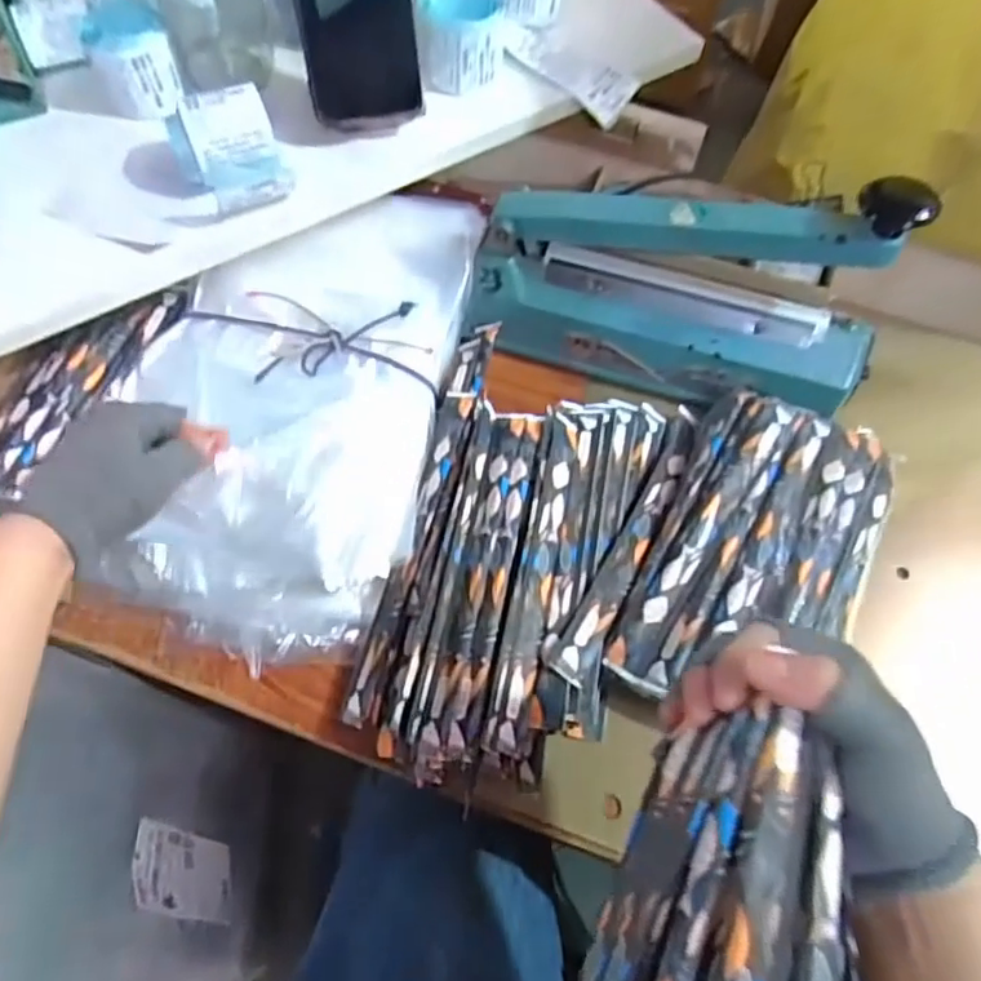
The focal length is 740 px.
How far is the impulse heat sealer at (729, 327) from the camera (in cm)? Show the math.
Endpoints: (491, 211), (939, 211)
True size ≈ 32.5 cm
Apparent size = 939 - 491 = 448 px
Depth = focal length · true size / apparent size = 740 · 32.5 / 448 = 53.7 cm
